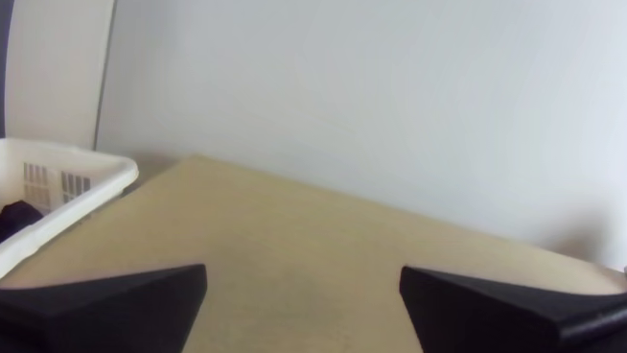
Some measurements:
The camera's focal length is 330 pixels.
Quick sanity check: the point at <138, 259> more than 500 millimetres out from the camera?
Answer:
no
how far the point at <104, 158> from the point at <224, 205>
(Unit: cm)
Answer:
20.7 centimetres
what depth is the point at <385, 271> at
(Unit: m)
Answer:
0.368 metres
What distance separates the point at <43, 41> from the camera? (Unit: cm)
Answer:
69.6 centimetres
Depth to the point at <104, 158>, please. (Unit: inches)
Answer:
16.8 inches
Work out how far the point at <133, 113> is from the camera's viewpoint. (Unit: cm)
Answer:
71.8 centimetres
